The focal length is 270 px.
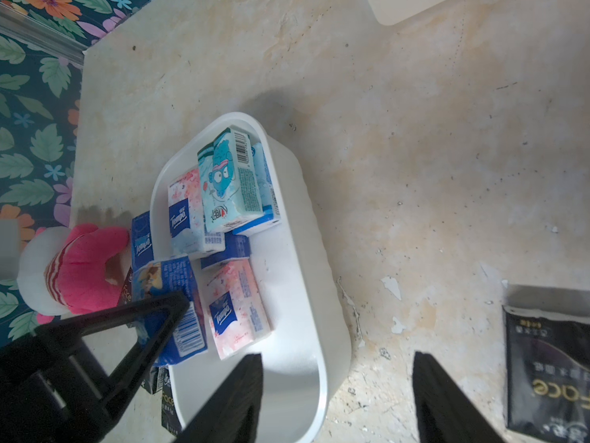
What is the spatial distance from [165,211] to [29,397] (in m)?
0.167

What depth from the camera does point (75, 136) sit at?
2.162 ft

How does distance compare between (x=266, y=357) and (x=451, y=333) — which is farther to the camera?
(x=266, y=357)

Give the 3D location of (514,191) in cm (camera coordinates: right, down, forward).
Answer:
(14.8, -1.9, 16.3)

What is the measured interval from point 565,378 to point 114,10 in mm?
759

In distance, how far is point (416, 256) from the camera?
19.8cm

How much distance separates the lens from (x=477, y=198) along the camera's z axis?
17.6 centimetres

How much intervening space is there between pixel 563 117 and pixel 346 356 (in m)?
0.214

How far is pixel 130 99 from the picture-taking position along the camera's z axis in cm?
48.2

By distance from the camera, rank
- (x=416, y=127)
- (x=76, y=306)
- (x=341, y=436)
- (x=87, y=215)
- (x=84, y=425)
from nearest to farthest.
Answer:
(x=84, y=425) → (x=416, y=127) → (x=341, y=436) → (x=76, y=306) → (x=87, y=215)

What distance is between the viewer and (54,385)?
147 mm

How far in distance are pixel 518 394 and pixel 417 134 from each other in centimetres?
17.2

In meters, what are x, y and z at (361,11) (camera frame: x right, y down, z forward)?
(0.062, -0.181, 0.239)

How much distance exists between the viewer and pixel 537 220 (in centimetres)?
15.6

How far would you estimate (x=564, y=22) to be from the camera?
15.3cm

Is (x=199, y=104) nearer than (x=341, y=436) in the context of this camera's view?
No

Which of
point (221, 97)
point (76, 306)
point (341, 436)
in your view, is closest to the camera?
point (341, 436)

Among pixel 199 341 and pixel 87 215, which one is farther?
pixel 87 215

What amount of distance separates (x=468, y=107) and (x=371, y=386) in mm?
215

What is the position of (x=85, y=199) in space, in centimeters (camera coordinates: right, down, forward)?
(-38.9, -4.0, 55.4)

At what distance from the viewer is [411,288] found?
0.650 feet

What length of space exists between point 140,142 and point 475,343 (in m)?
0.500

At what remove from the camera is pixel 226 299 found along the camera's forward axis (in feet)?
0.856
